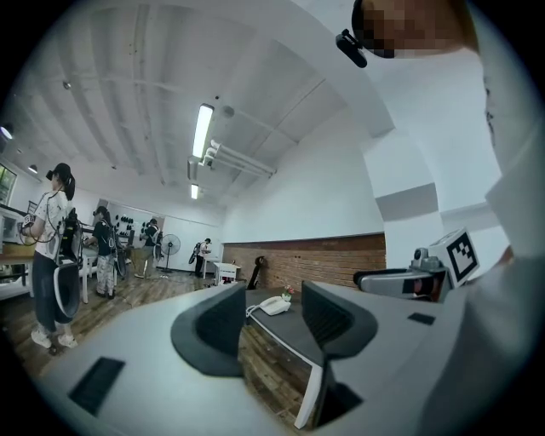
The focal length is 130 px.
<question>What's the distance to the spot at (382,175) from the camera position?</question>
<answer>Roughly 0.7 metres.</answer>
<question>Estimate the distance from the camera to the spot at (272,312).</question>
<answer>Roughly 0.8 metres.</answer>
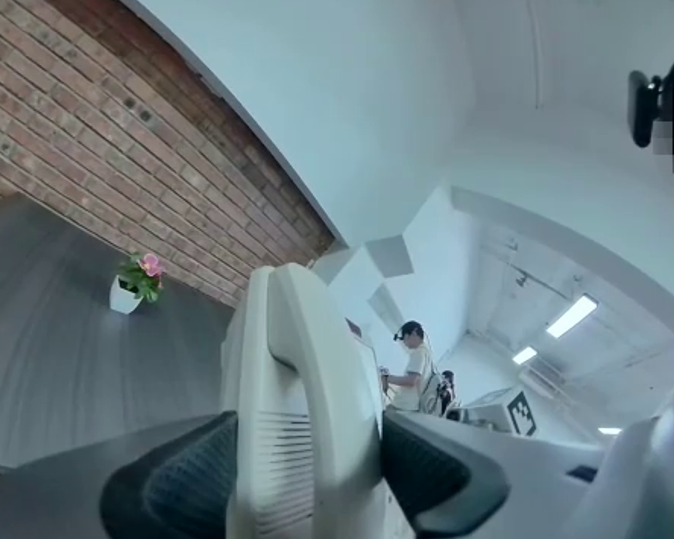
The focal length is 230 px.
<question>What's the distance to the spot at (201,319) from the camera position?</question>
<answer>Roughly 0.7 metres.</answer>
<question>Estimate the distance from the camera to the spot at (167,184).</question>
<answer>Roughly 0.7 metres.</answer>
